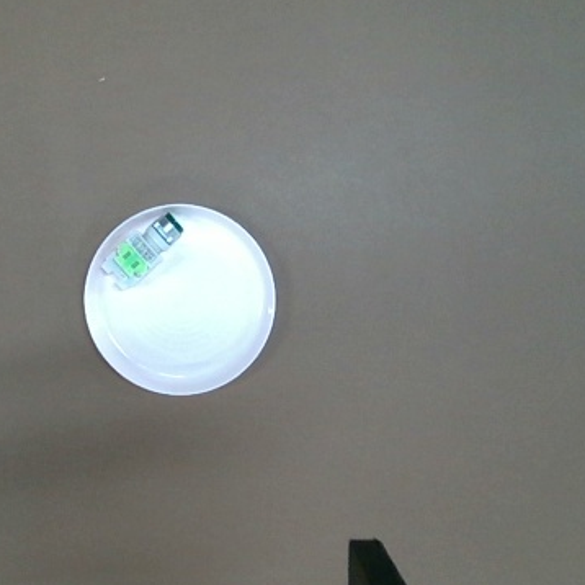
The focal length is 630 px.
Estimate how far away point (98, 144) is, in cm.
61.2
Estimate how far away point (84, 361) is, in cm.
63.6
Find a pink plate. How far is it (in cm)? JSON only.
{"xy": [224, 337], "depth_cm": 62.6}
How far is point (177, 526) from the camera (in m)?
0.65
